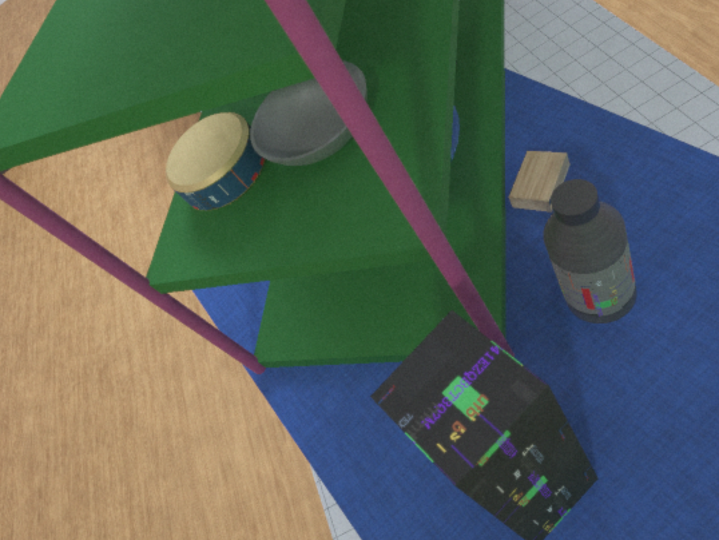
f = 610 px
In this picture, how far from the camera is the box at (489,428)?
1: 113.4 inches
2: 25.7 inches
3: 54.0 inches
4: 12.3 inches

4

camera to the can at (214,162) distance pls
1: 4.9 inches
2: 9.7 inches
3: 19.1 inches

3

is the block at (539,179) behind the bottle at (590,253) depth-wise
1: No
2: Yes

2

The can at (214,162) and the point at (239,0): distance?
1: 56.2 inches
2: 14.4 inches
3: 7.3 inches
4: 28.4 inches

3

I'd like the distance from the camera to the point at (675,177).
1: 21.8 inches
2: 12.8 inches

1

Now determine: the point at (239,0) or the point at (161,132), which is farther from the camera?
1: the point at (239,0)
2: the point at (161,132)

2

Is it more than 20 inches from the camera to the point at (269,344)?
1: No
2: Yes

2

In three-dimensional space, how far apart are the block at (539,179) and the bottle at (590,253)?
1: 12.2 inches
2: 22.1 inches
3: 6.7 inches

3

